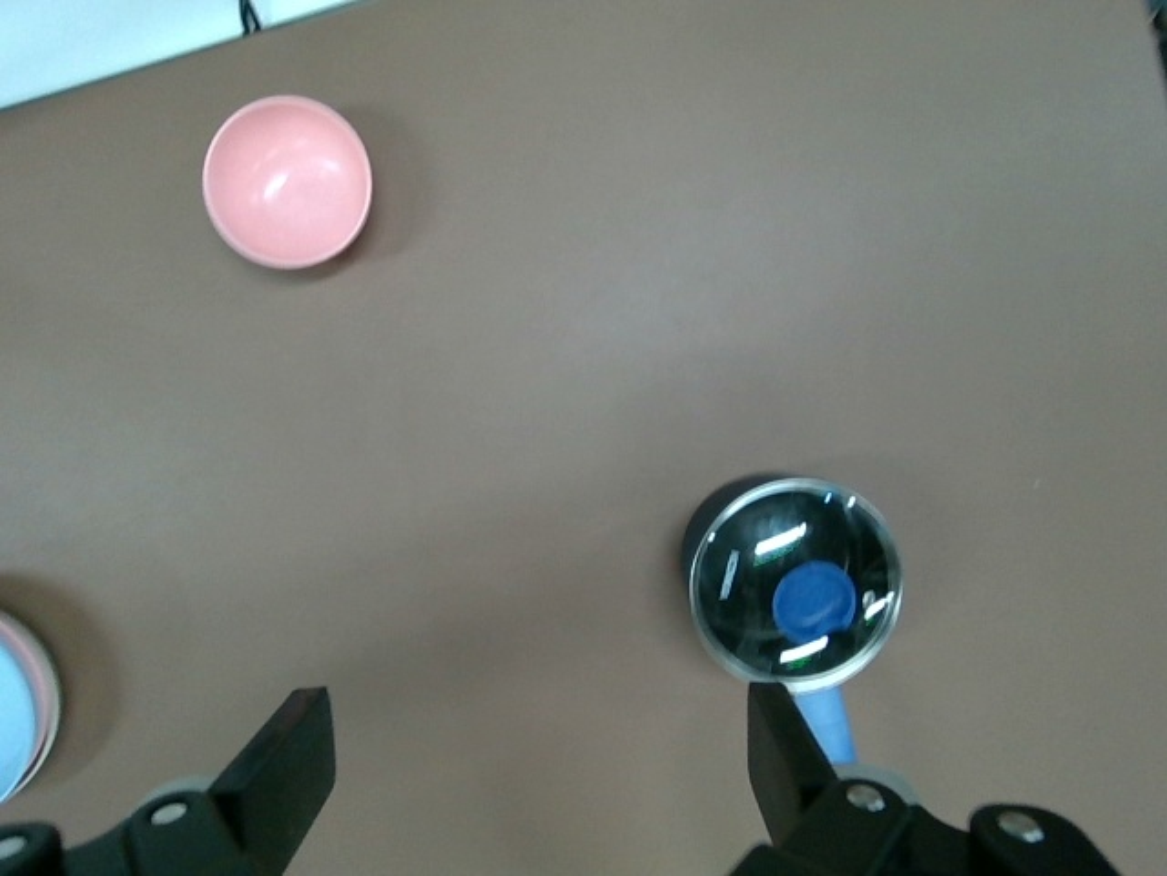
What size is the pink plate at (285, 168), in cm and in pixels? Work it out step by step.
True size ≈ 14.2 cm
Opposite edges: (287, 95), (287, 267)
Apparent size = 267 - 95 = 172 px
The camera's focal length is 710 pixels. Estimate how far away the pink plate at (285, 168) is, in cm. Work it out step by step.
Distance = focal length · true size / apparent size = 710 · 14.2 / 172 = 58.6 cm
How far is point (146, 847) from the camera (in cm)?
9.7
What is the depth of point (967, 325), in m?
0.632
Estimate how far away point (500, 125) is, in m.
0.619
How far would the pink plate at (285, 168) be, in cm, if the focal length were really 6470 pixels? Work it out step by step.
Distance = focal length · true size / apparent size = 6470 · 14.2 / 172 = 534.2 cm
